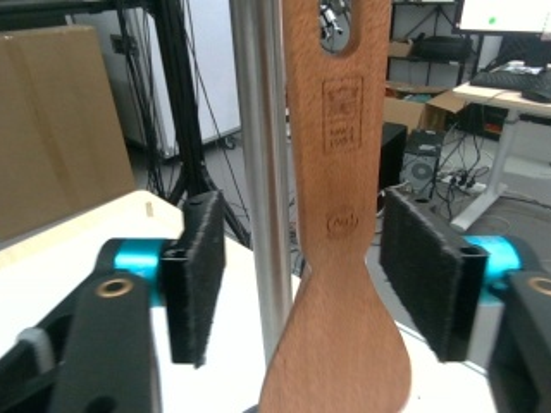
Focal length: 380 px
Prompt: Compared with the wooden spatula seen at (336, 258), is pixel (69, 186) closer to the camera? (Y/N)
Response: N.

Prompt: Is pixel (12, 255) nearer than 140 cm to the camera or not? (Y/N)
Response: Y.

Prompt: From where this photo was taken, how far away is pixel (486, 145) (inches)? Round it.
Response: 98 in.

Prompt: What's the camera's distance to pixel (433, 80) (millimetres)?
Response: 2805 mm.

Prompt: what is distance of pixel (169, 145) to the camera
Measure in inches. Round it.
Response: 84 in.

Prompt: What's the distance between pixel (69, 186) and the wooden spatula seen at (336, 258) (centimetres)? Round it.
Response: 213 cm.

